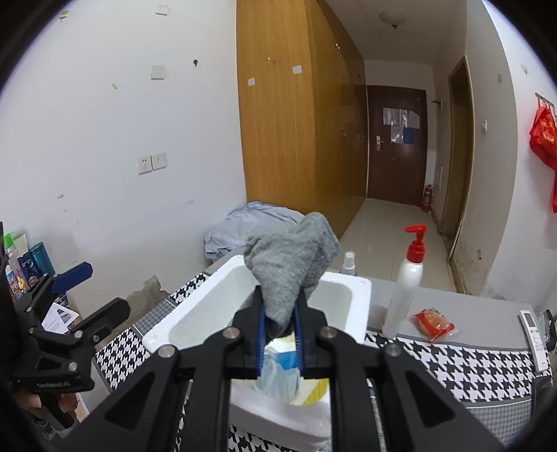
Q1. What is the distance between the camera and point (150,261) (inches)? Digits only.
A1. 40.8

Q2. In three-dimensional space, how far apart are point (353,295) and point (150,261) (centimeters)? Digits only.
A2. 115.6

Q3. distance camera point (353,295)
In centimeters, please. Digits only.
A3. 20.1

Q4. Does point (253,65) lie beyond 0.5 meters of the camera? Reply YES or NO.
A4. YES

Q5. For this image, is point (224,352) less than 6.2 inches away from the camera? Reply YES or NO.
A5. YES

